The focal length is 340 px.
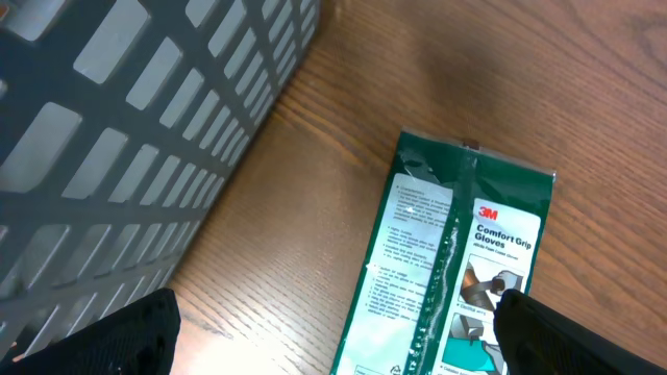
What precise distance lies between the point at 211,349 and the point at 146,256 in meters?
0.125

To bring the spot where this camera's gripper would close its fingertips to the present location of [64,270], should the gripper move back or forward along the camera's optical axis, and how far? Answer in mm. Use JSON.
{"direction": "forward", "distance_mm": 38}

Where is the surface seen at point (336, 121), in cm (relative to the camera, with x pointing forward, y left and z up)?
(30.7, 0.0, 6.0)

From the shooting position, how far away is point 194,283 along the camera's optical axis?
0.290 meters

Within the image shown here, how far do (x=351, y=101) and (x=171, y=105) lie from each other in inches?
7.56

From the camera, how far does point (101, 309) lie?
18.1 centimetres

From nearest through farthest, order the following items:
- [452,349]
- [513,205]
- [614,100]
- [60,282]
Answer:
[60,282] < [452,349] < [513,205] < [614,100]

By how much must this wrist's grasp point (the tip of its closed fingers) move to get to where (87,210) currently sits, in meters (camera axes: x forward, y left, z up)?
(0.032, 0.094, 0.025)

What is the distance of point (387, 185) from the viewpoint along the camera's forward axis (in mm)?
293

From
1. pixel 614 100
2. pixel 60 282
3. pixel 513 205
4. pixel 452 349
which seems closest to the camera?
pixel 60 282

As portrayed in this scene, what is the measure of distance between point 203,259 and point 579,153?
1.134 feet

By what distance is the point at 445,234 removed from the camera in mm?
278

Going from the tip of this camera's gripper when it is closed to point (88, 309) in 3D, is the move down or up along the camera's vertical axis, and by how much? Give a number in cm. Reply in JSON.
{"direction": "down", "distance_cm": 2.7}

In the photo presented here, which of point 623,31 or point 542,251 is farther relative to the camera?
point 623,31

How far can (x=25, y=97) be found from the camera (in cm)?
8.4

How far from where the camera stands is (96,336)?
6.6 cm

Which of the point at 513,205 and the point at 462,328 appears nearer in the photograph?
the point at 462,328

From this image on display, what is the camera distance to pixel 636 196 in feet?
0.965

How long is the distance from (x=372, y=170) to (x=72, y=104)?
231mm

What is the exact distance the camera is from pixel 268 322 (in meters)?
0.284

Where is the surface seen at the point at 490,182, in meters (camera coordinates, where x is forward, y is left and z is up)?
(0.288, -0.131, 0.004)

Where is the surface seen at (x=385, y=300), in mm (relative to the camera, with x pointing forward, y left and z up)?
(274, -40, -91)

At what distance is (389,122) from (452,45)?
0.319ft

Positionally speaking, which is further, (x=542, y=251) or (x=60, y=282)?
(x=542, y=251)

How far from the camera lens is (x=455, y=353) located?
0.260 m

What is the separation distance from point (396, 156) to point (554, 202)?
5.69 inches

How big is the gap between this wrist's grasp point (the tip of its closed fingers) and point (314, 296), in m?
0.201
